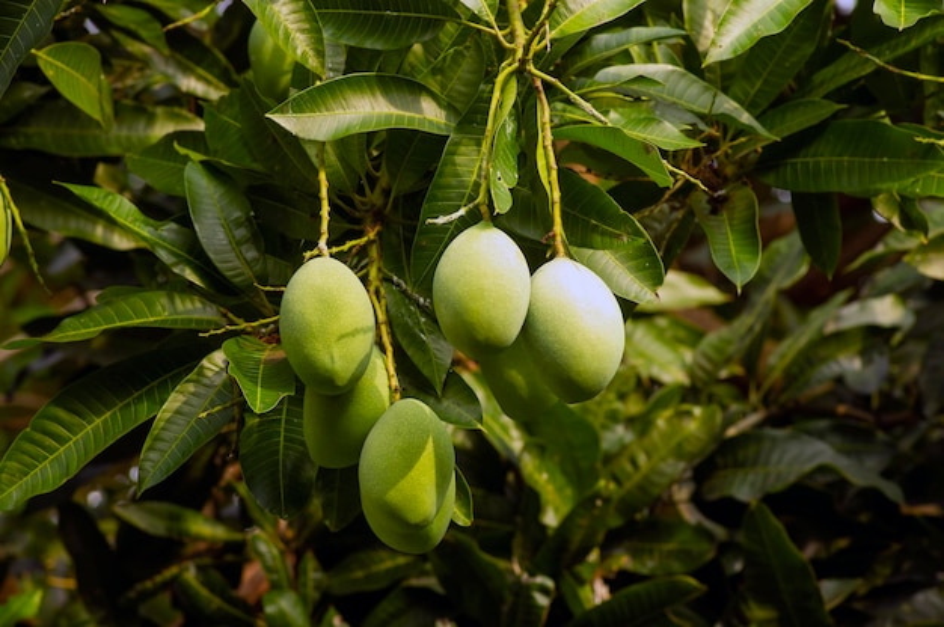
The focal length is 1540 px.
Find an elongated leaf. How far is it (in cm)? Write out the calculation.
Location: (134, 315)
Edges: (11, 344), (214, 305)
Size in the image = √((214 - 11)² + (344 - 305)²) = 207 px
Real size ≈ 15.0 cm
Depth = focal length × real size / size in the image = 1540 × 15.0 / 207 = 111.6 cm
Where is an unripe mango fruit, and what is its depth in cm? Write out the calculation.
Location: (407, 477)
Edges: (407, 398), (409, 552)
Size in the image = √((409 - 407)² + (552 - 398)²) = 154 px
Real size ≈ 10.1 cm
Depth = focal length × real size / size in the image = 1540 × 10.1 / 154 = 101.0 cm
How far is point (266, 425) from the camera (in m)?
1.13
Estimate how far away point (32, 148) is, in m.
1.44
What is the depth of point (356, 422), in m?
1.04
